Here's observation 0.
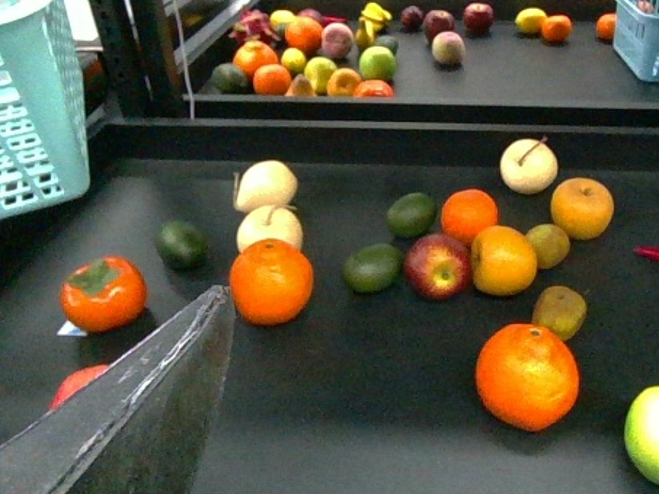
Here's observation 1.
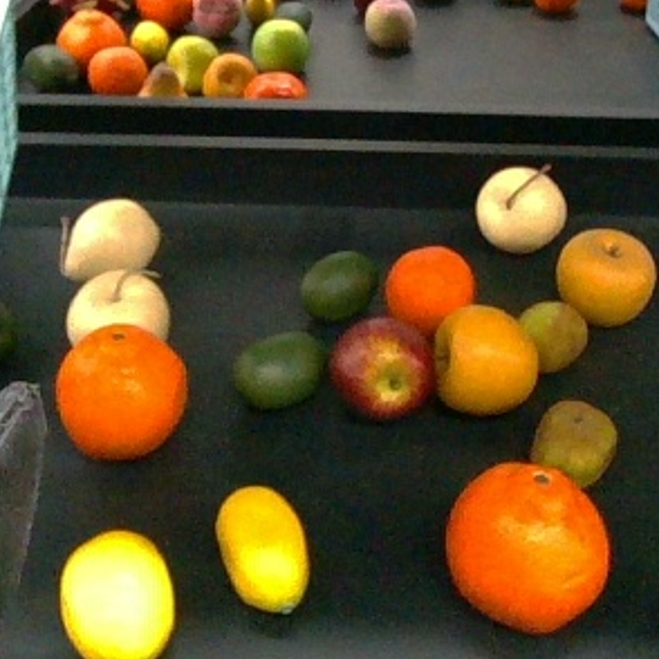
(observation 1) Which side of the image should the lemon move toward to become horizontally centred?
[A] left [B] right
[B] right
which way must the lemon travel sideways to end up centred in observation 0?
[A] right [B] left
[B] left
